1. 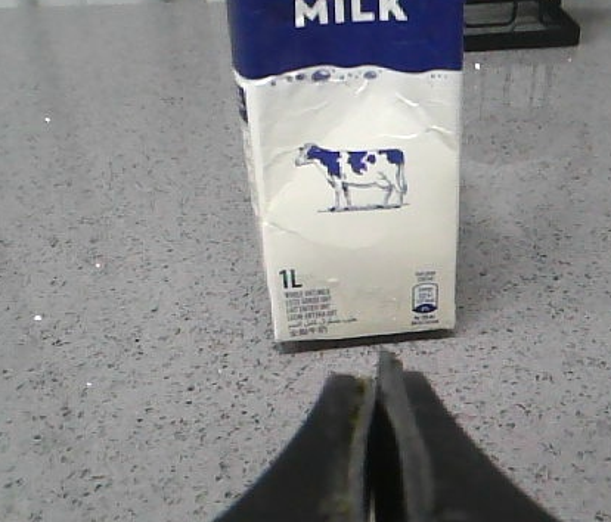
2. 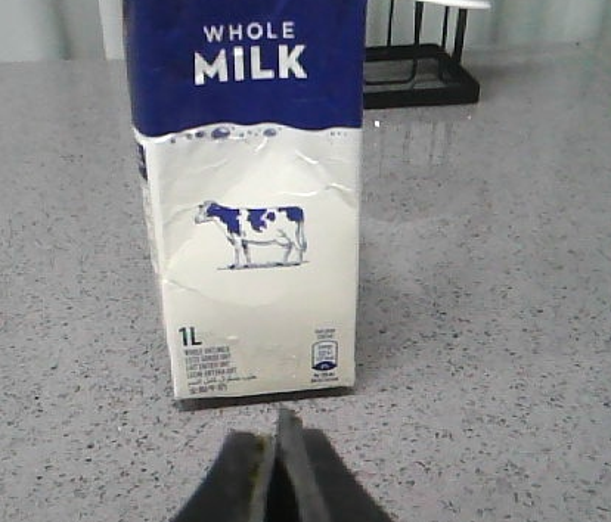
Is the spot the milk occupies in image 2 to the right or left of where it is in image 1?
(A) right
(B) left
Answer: (B) left
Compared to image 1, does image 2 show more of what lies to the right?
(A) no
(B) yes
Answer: (B) yes
